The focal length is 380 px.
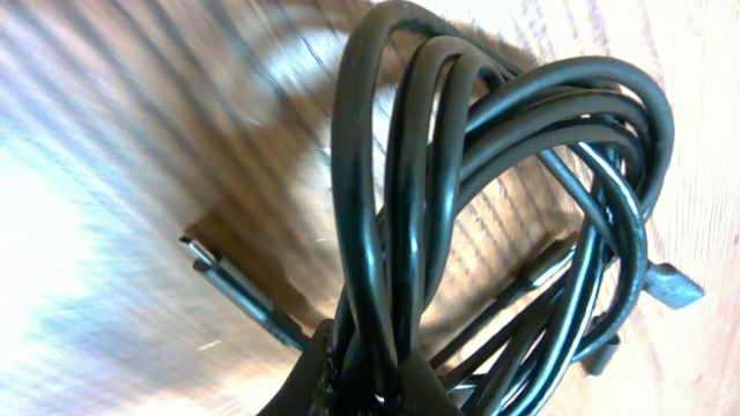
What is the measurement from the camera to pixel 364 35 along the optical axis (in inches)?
2.56

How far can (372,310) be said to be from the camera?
0.063 m

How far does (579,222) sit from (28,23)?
0.177m

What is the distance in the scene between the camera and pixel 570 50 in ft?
0.377

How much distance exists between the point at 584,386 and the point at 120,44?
0.288 meters

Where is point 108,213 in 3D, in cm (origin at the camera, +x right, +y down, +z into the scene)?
(-5.7, 0.1, 8.0)

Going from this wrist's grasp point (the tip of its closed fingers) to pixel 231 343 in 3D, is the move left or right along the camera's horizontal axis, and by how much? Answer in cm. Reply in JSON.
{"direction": "left", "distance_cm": 4.0}

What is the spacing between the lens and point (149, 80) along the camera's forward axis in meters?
0.073

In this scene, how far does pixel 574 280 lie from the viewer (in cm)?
12.5

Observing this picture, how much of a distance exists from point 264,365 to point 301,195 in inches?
2.29

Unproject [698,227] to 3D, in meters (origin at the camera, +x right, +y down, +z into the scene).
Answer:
(0.184, 0.010, 0.208)

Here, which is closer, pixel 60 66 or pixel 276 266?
pixel 60 66

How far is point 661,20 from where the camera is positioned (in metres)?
0.126

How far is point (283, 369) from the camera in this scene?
0.121 metres

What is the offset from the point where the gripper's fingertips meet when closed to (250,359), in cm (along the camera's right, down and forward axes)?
(-3.6, 1.2, 1.9)

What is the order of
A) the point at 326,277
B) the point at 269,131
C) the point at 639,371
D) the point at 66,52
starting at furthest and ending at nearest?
the point at 639,371 > the point at 326,277 > the point at 269,131 > the point at 66,52

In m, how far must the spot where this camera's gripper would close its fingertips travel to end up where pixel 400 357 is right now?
0.025

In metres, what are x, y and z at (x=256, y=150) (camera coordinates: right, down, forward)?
(-0.027, -0.014, 0.088)

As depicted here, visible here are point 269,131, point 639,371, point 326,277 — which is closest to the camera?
point 269,131

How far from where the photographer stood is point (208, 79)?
3.06 inches

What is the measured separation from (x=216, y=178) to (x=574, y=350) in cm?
12.4

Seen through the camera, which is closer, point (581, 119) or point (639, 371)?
point (581, 119)

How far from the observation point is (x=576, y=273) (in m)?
0.126

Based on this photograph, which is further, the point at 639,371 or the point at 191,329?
the point at 639,371

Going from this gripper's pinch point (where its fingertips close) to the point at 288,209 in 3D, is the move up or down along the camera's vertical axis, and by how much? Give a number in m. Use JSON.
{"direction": "up", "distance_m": 0.033}

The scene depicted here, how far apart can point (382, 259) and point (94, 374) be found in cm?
8.7
